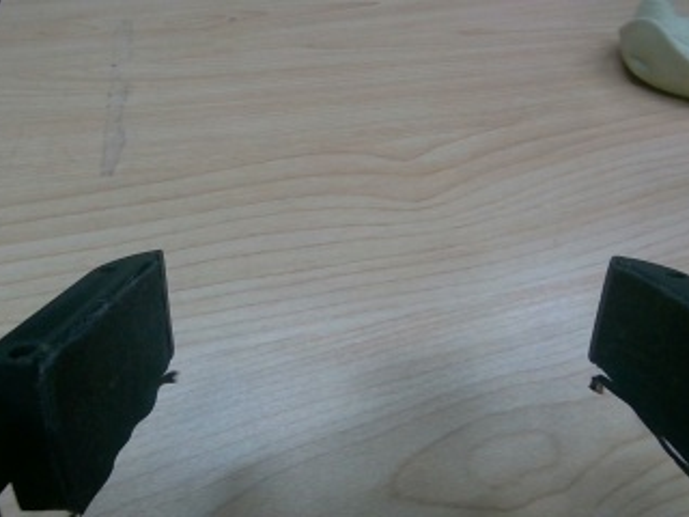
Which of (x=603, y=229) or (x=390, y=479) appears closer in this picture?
(x=390, y=479)

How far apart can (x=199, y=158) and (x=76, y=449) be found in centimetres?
15.0

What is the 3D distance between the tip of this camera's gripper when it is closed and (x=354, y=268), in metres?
0.044

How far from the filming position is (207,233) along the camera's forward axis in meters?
0.166

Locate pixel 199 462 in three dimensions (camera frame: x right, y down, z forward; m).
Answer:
(-0.036, 0.051, 0.115)

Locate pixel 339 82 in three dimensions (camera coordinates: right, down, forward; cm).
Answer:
(-0.3, -8.9, 23.6)

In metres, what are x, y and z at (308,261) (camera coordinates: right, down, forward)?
(-0.012, 0.001, 0.158)

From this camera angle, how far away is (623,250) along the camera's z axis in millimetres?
163

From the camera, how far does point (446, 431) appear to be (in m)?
0.121

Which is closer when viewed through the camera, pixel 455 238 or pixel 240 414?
pixel 240 414

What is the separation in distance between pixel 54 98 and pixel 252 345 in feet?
0.583

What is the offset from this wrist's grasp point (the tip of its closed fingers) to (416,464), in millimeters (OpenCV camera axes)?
(10, 43, 2)

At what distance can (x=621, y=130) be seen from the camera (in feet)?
0.695

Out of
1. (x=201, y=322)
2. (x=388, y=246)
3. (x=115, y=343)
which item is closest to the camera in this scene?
(x=115, y=343)

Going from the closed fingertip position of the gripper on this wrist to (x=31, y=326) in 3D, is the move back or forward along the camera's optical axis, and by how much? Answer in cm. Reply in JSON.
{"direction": "back", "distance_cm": 4.9}

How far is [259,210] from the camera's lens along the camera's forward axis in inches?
6.86

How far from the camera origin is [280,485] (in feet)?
0.368

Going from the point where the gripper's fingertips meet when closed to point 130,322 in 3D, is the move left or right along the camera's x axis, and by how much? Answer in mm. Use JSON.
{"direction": "left", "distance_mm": 43}

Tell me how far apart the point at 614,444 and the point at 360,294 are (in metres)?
0.080

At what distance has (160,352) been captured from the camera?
0.086 m

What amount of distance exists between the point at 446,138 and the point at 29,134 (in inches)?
7.27

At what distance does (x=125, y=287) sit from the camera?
76 millimetres

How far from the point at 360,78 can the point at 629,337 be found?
0.634ft

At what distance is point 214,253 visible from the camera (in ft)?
0.526

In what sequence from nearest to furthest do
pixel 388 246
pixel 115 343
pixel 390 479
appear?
pixel 115 343 < pixel 390 479 < pixel 388 246

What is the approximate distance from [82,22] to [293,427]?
0.288m

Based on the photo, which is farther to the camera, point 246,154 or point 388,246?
point 246,154
